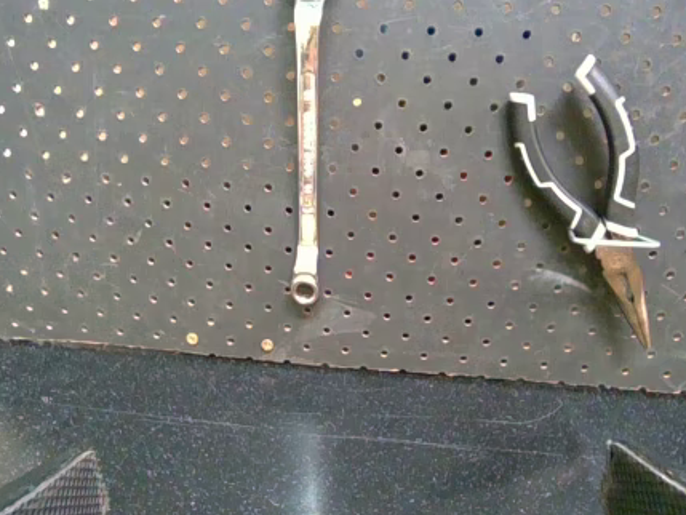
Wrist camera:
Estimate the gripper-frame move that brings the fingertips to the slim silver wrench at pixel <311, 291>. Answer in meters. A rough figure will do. 0.03 meters to the left, 0.08 meters down, 0.22 meters forward
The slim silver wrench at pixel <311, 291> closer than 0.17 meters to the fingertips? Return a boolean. False
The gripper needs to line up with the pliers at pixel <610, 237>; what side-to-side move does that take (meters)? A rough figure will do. 0.14 meters to the right
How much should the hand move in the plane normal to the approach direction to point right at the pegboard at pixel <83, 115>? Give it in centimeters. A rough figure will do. 17 centimeters to the left, 3 centimeters up
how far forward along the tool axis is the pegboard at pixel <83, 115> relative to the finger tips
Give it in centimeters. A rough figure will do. 25 centimeters
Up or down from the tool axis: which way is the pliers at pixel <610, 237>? Down
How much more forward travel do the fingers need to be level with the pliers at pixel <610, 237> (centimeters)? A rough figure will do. 22 centimeters
